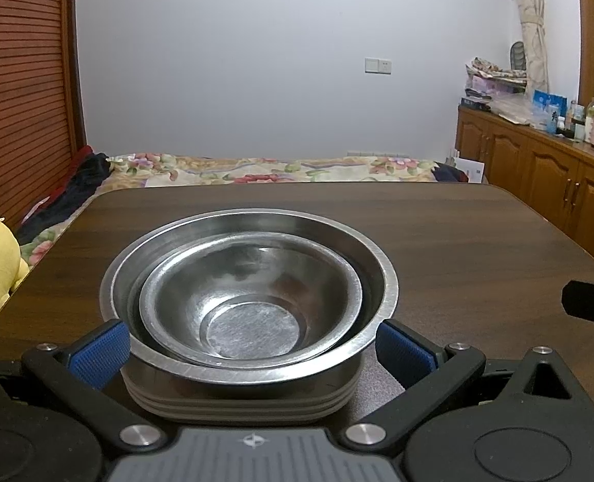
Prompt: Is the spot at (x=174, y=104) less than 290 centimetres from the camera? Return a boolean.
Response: True

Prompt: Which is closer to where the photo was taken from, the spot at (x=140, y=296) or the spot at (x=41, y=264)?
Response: The spot at (x=140, y=296)

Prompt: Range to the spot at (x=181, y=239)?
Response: Roughly 26.0 centimetres

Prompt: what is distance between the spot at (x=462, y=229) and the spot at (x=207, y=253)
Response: Roughly 33.5 centimetres

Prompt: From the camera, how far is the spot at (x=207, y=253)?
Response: Roughly 25.9 centimetres

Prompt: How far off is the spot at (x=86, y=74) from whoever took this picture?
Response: Roughly 188.4 centimetres

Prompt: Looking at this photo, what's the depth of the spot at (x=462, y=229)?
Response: Roughly 45.3 centimetres

